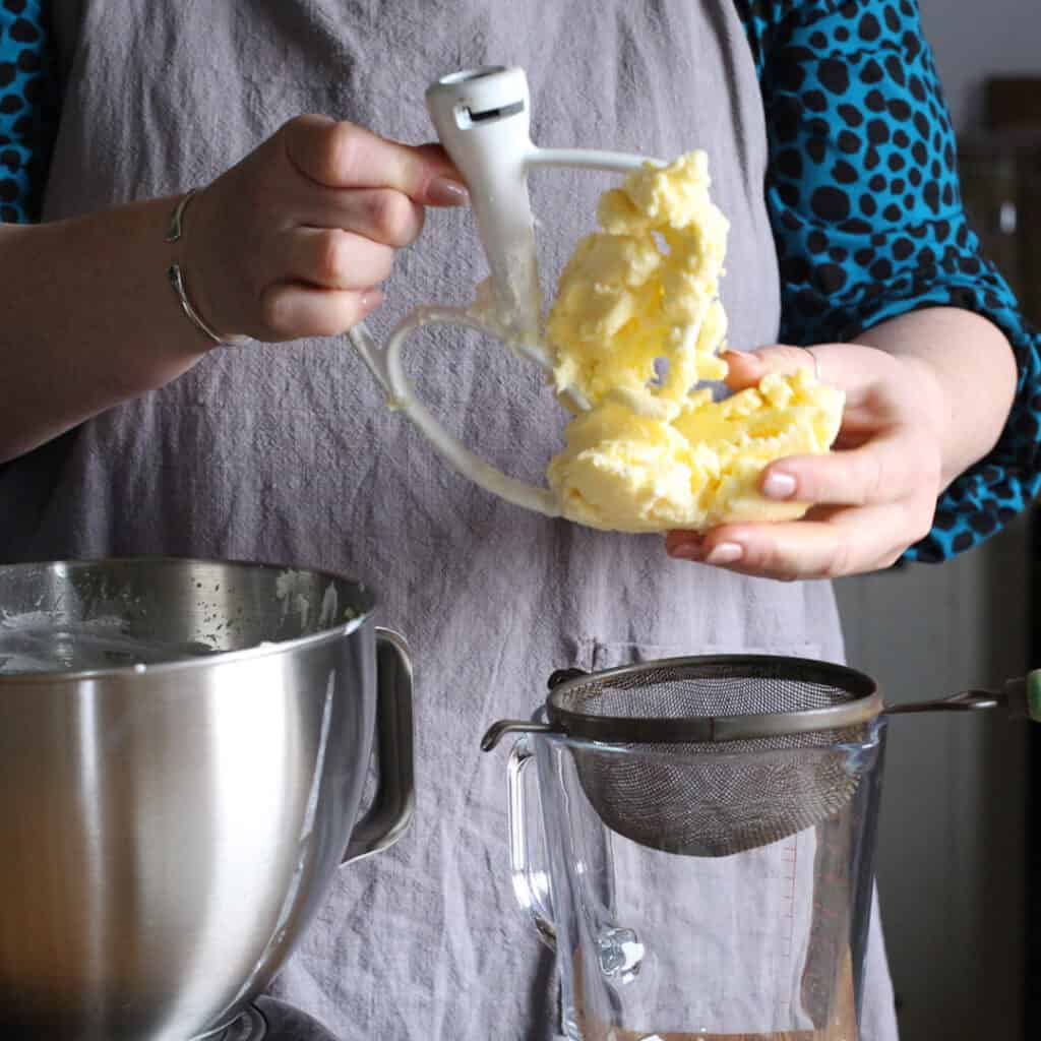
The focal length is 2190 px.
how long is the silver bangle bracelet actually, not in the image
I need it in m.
0.056 m
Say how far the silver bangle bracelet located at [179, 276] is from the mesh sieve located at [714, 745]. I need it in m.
0.277 m
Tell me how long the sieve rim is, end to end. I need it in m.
0.119 m
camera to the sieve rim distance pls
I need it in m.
0.772 m
